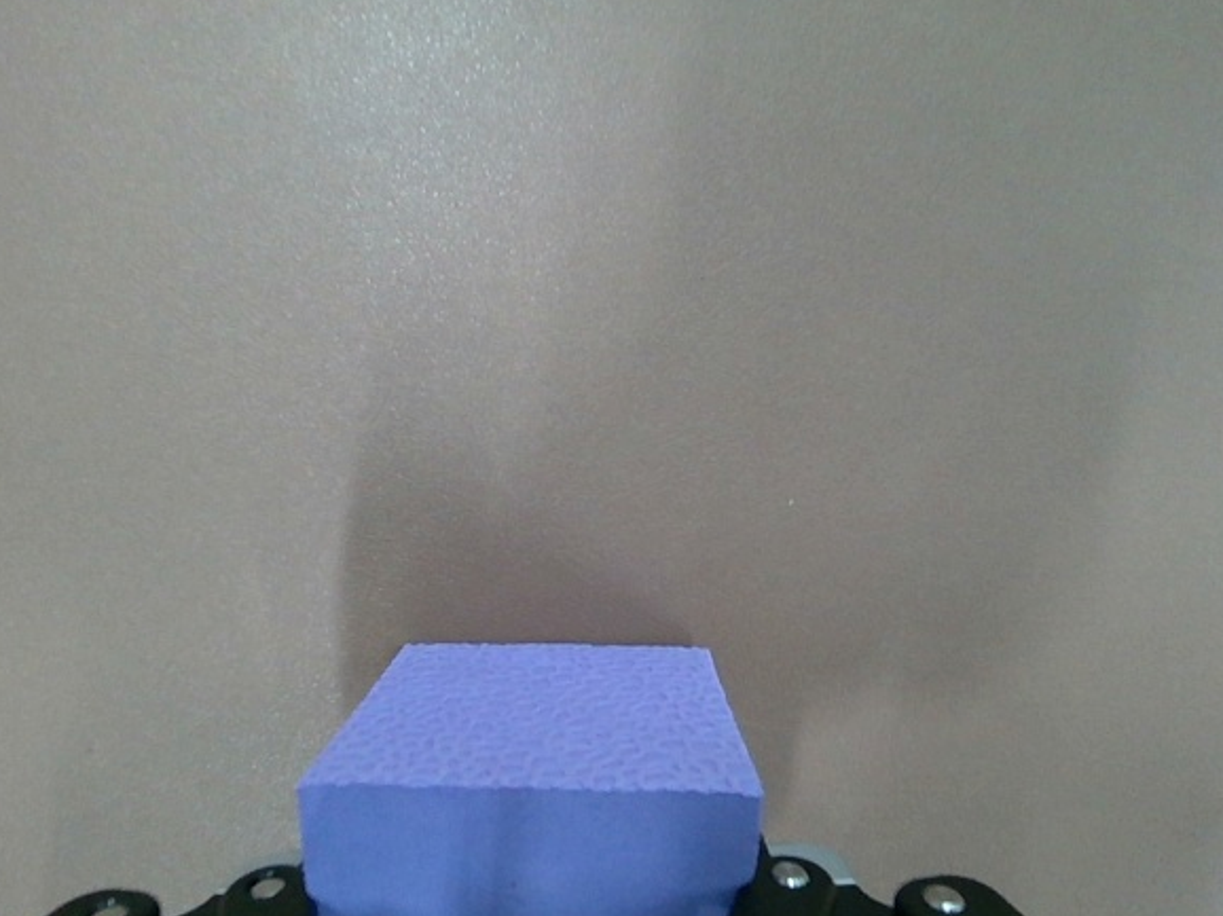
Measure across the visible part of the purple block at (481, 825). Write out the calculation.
Actual span ≈ 5.9 cm
Edges: (301, 825), (758, 825)
Apparent span = 758 - 301 = 457 px
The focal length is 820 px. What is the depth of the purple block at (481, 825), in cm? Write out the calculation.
Distance = focal length · actual span / apparent span = 820 · 5.9 / 457 = 10.6 cm
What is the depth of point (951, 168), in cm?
15.6
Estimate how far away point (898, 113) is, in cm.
15.5
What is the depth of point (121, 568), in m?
0.161
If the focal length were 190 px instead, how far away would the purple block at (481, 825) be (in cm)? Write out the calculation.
Distance = focal length · actual span / apparent span = 190 · 5.9 / 457 = 2.5 cm
